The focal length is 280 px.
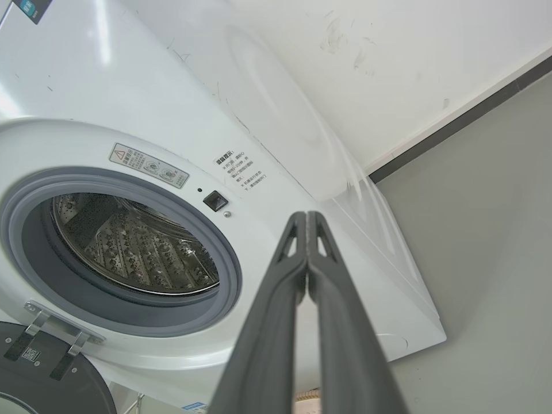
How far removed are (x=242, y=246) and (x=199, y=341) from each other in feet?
0.876

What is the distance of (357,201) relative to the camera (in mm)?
519

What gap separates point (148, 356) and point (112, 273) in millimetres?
181

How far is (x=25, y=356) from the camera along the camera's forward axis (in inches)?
18.96

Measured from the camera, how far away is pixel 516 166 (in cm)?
62.8

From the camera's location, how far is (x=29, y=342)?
491 mm

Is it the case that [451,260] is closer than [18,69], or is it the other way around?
[18,69]

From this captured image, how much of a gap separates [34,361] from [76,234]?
0.224 metres

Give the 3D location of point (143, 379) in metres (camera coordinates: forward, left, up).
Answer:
(0.615, 0.276, -0.361)

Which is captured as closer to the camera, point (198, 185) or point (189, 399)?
point (198, 185)

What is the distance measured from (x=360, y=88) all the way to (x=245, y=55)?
0.489 metres

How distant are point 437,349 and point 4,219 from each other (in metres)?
0.723

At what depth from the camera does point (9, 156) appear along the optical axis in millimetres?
343

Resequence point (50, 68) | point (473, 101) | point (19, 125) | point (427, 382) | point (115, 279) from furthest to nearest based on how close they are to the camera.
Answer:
point (473, 101), point (115, 279), point (427, 382), point (19, 125), point (50, 68)

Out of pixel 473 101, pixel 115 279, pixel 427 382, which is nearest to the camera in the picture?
pixel 427 382

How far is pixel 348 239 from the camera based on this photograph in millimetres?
360

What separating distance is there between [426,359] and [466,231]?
0.997 ft

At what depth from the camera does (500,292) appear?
0.492 m

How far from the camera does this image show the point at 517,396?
1.259ft

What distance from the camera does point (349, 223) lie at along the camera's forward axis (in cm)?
39.2

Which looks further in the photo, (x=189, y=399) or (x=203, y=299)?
(x=189, y=399)

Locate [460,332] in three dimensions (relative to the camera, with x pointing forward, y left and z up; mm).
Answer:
(500, -346, -237)

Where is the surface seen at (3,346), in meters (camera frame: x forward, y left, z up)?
(0.468, 0.432, -0.221)
